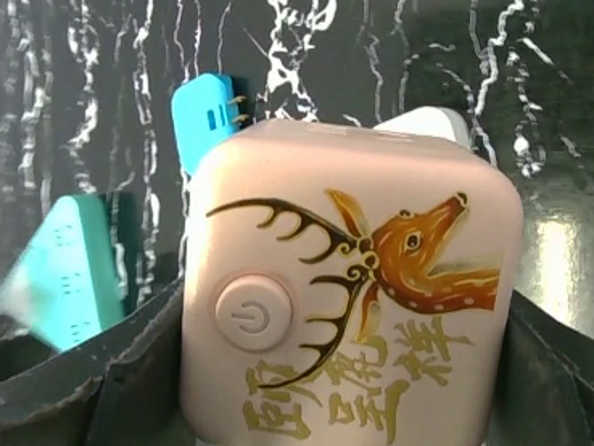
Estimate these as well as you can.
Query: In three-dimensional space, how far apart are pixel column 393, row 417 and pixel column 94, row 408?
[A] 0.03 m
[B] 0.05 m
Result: B
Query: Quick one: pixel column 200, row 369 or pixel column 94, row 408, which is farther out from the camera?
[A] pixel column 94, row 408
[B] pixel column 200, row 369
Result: B
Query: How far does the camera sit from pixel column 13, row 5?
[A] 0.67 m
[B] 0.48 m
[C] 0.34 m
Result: A
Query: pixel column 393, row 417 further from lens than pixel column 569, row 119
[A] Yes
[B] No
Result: B
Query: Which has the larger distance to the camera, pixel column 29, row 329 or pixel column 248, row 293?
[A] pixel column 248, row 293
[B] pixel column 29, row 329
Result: B
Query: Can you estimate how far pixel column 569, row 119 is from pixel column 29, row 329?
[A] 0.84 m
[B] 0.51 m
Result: B
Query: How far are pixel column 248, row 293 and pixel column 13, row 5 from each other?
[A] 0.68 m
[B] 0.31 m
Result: A
